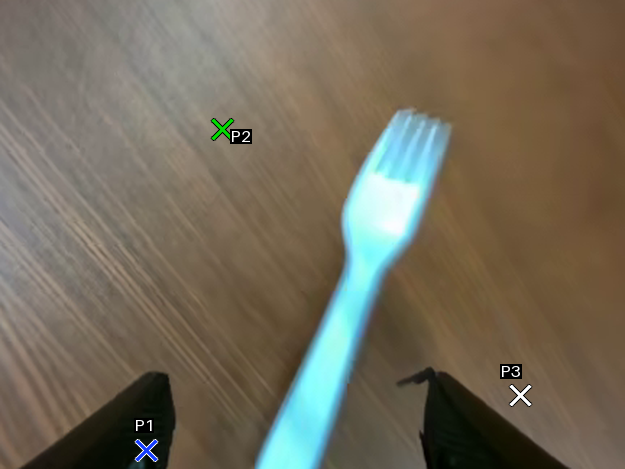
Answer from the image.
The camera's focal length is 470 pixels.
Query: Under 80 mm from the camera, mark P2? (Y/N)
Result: N.
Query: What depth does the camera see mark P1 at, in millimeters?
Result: 80 mm.
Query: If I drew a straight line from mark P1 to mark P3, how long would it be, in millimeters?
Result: 165 mm.
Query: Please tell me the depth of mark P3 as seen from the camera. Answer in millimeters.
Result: 196 mm.
